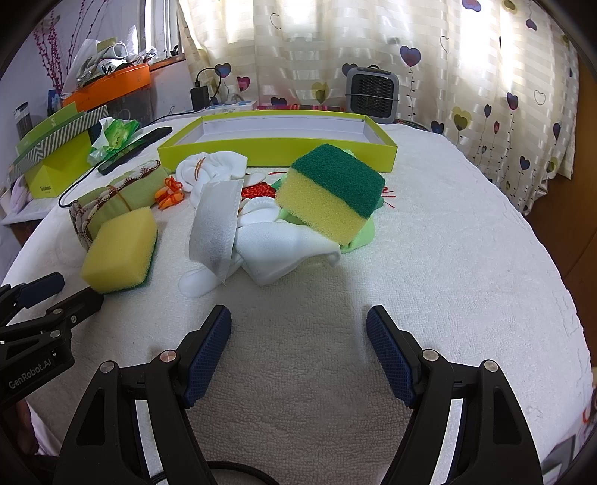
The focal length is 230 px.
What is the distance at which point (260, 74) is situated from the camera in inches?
19.09

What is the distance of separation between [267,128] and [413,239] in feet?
0.953

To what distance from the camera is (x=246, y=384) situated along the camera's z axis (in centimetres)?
9.4

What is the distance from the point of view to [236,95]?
523mm

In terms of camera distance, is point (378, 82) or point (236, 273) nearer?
point (236, 273)

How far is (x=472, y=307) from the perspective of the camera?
0.391 feet

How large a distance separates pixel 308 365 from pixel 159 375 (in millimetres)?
69

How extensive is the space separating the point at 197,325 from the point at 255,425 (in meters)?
0.063

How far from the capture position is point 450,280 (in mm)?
136

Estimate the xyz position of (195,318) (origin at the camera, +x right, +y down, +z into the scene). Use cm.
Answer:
(-5.8, 3.9, 11.8)

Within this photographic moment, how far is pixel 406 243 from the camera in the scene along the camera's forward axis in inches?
6.36

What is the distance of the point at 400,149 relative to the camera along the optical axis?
30.5 centimetres

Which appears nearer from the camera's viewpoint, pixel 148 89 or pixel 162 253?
pixel 162 253

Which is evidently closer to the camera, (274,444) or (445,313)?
(274,444)

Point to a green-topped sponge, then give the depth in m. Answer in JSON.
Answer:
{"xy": [332, 194], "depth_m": 0.110}

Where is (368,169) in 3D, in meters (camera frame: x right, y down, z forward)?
(0.045, -0.051, 0.134)

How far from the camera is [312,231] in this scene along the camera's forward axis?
0.409 ft

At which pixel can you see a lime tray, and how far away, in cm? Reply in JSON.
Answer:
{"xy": [276, 144], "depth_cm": 22.1}

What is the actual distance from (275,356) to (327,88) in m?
0.641
